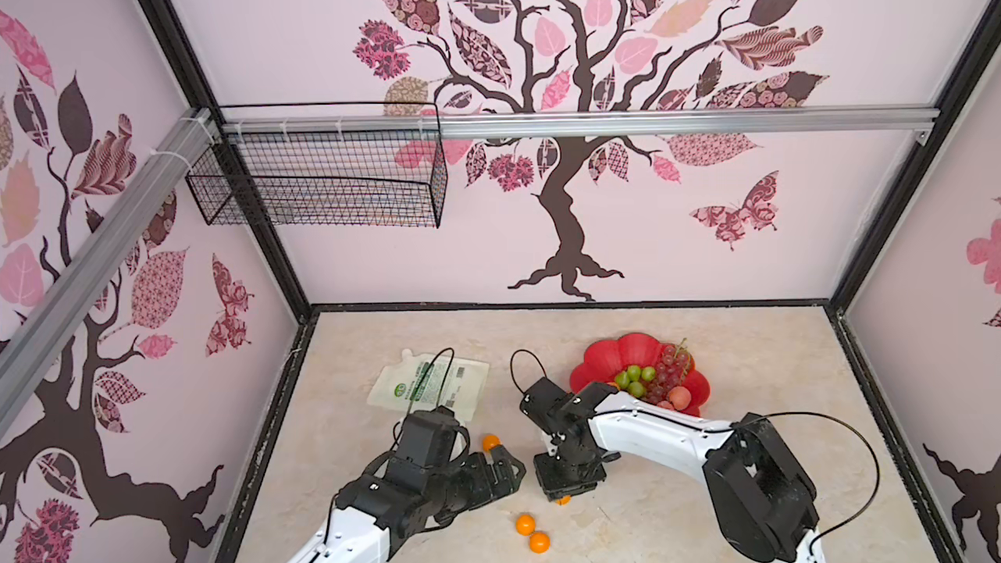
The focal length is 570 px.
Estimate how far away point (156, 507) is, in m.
0.700
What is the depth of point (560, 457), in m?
0.828
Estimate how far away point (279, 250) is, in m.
1.123
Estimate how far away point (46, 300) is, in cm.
62.4
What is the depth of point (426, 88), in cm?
91.3
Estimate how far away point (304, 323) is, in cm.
125.1
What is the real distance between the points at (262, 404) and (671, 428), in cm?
86.4
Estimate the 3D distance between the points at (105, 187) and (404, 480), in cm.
54.1
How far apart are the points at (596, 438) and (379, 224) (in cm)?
48.6
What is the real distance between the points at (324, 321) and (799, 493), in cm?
100.9
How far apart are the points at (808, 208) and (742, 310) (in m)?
0.240
